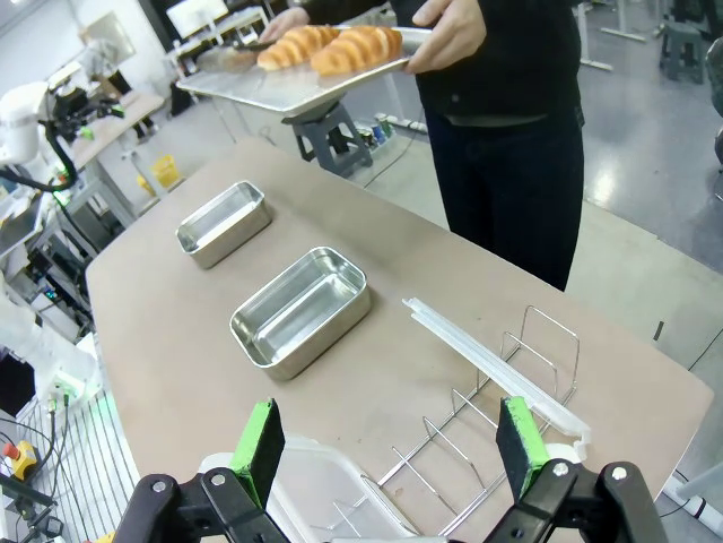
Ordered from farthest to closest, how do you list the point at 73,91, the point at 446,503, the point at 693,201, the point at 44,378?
1. the point at 693,201
2. the point at 44,378
3. the point at 73,91
4. the point at 446,503

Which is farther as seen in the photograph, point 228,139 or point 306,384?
point 228,139

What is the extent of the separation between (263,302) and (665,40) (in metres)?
3.323

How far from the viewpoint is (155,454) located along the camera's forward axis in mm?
521

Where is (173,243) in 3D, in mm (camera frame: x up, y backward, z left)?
(83, -857, 424)

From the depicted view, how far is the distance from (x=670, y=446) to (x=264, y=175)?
0.905 metres

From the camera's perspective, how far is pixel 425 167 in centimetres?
228.1

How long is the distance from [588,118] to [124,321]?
258.2 centimetres

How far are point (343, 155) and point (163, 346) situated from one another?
202.2 cm

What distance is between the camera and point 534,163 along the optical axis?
0.637 meters

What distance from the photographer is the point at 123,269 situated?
866 mm

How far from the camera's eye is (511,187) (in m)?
0.701

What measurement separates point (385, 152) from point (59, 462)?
2362 millimetres

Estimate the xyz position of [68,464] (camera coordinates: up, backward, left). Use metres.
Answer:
(-0.433, -0.719, 0.692)

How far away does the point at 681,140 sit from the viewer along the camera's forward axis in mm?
1757

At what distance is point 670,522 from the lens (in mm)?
819

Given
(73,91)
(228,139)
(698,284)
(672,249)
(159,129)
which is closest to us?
(73,91)

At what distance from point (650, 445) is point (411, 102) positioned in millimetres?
2879

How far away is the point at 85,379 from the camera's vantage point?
852 mm

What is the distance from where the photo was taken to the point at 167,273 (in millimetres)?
791

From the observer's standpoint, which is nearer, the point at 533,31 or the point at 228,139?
the point at 533,31

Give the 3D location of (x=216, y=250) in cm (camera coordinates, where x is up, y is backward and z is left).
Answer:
(5.7, -74.5, 27.5)

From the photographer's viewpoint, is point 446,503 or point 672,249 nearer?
point 446,503
